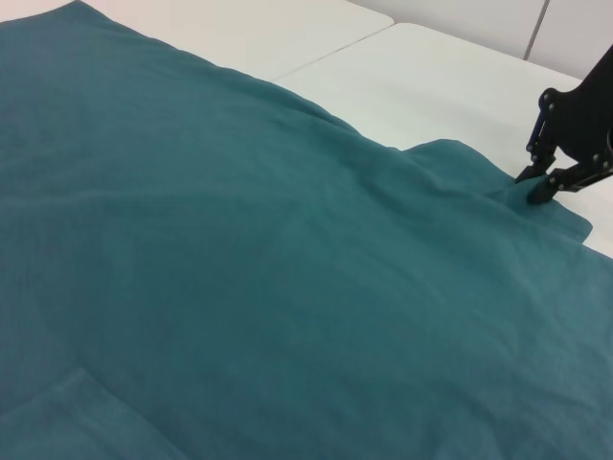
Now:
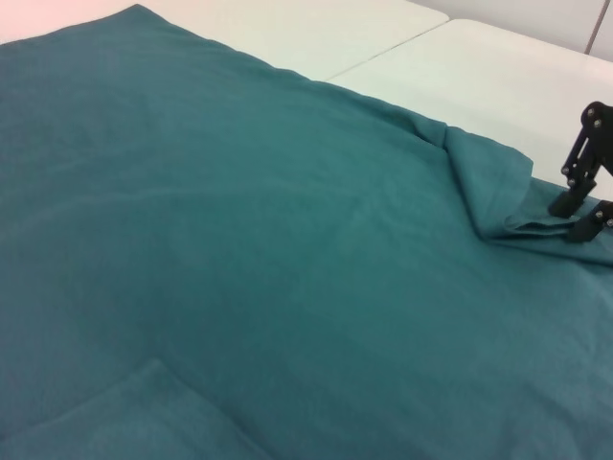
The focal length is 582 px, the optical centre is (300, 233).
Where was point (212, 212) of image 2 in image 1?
[146, 215]
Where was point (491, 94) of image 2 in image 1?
[431, 98]
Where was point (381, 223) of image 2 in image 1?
[318, 226]
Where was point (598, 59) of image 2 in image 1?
[536, 65]
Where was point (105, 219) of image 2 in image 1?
[34, 223]
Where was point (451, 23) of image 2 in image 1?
[396, 26]
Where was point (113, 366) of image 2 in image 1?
[35, 376]
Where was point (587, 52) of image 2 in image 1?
[526, 57]
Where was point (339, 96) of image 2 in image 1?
[282, 98]
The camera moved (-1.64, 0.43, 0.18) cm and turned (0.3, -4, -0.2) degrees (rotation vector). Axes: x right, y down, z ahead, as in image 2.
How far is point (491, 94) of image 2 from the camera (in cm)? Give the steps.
Same point in image 1: (431, 98)
Lens distortion: small
Without the rotation = (431, 98) rotated by (-0.3, 4, 0.2) degrees = (475, 99)
Disparity in x = 475 - 491 = -16 px
Pixels from centre = 475 - 300 = 175 px
Depth = (focal length * move right - pixels from centre * move ahead) / disparity = (582 * (-1.64) - 175 * 0.18) / (-16) = (-954.48 - 31.5) / (-16) = -985.98 / (-16) = 61.6 cm
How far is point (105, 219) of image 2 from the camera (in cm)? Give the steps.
Same point in image 1: (34, 223)
Lens distortion: small
Without the rotation = (34, 223) rotated by (-0.3, 4, 0.2) degrees = (82, 225)
Disparity in x = 82 - 105 = -23 px
Pixels from centre = 82 - 300 = -218 px
Depth = (focal length * move right - pixels from centre * move ahead) / disparity = (582 * (-1.64) - (-218) * 0.18) / (-23) = (-954.48 - (-39.24)) / (-23) = -915.24 / (-23) = 39.8 cm
